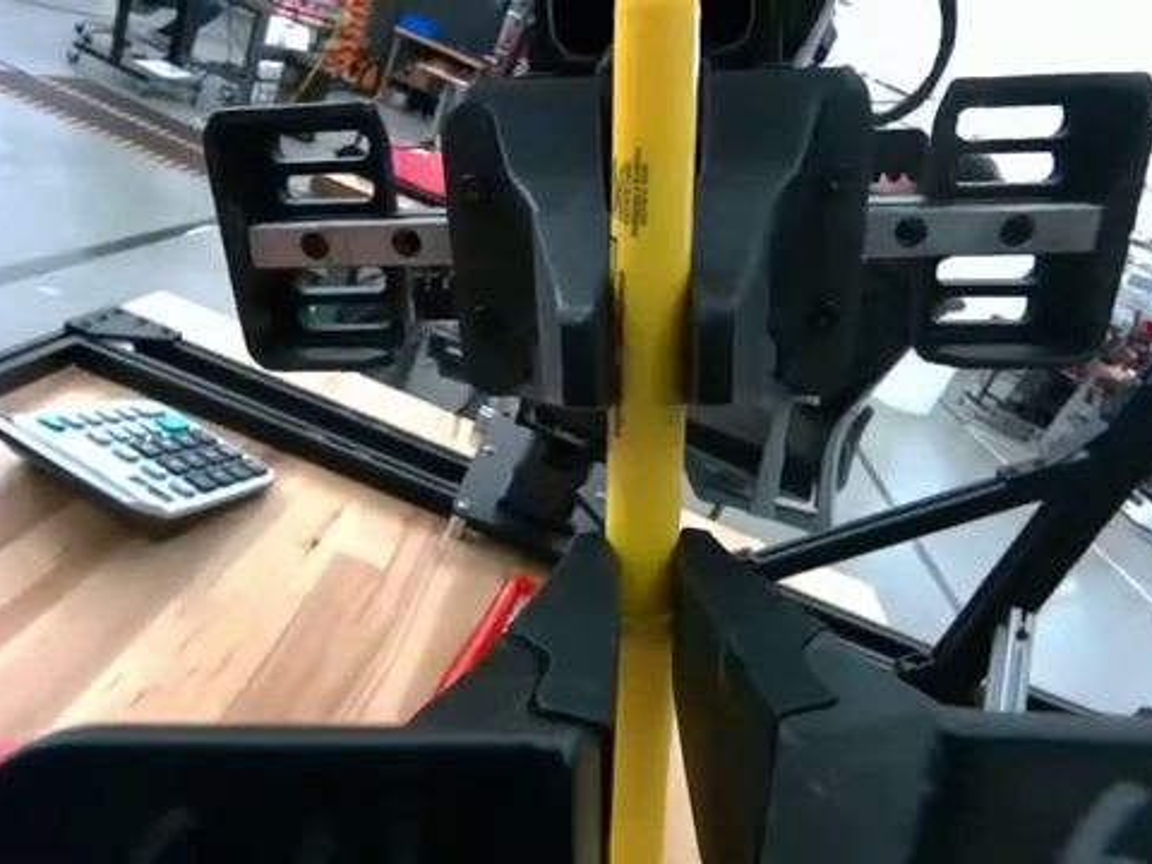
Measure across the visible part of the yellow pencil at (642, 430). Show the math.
True size ~ 1.0 cm
Edges: (610, 430), (685, 432)
Size in the image = sqrt((685 - 610)**2 + (432 - 430)**2) = 75 px
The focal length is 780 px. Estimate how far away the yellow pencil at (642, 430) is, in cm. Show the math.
Depth = focal length * true size / size in the image = 780 * 1.0 / 75 = 10.4 cm
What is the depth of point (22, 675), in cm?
34.2
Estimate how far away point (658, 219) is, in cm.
10.5
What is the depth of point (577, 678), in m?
0.066
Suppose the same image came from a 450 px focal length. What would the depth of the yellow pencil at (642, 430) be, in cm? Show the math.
Depth = focal length * true size / size in the image = 450 * 1.0 / 75 = 6.0 cm
